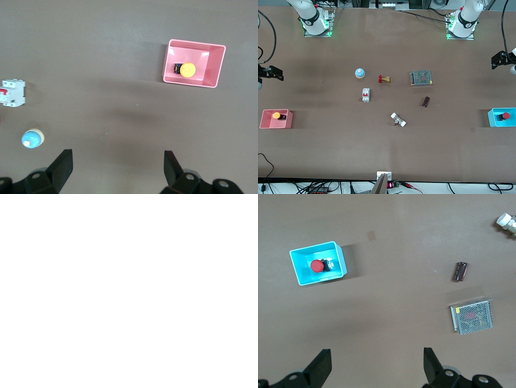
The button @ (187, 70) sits 39.3 cm from the camera.
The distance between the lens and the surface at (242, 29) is 44.2 cm.
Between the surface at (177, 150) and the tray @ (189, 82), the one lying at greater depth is the surface at (177, 150).
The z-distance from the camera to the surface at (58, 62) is 47.7 cm.
